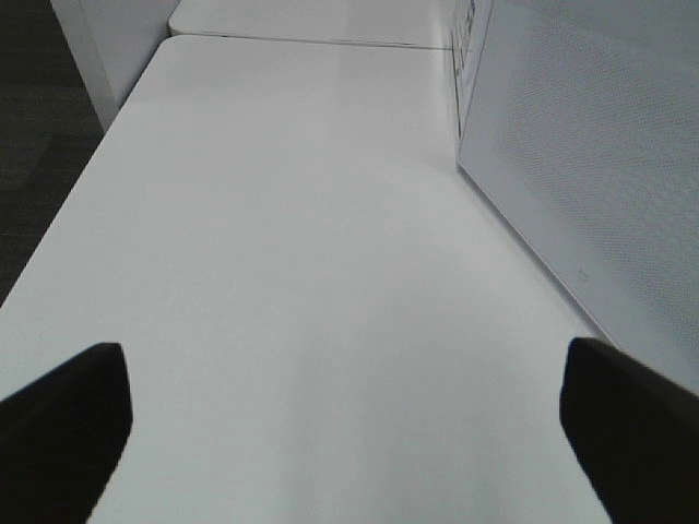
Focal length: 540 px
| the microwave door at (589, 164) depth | 354 millimetres. |
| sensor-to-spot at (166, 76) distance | 621 millimetres. |
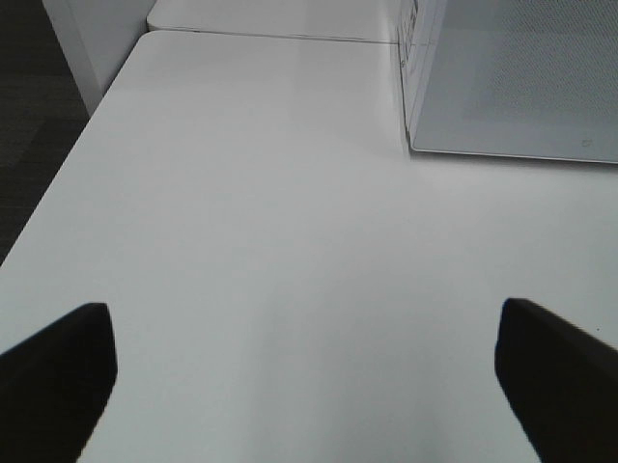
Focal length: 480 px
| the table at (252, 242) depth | 436 millimetres. |
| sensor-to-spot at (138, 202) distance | 468 millimetres. |
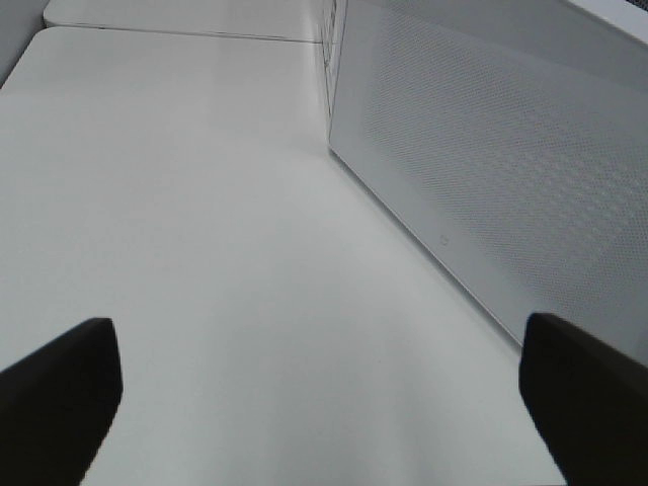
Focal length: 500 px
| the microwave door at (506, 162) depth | 313 millimetres. |
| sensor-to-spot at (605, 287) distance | 282 millimetres. |
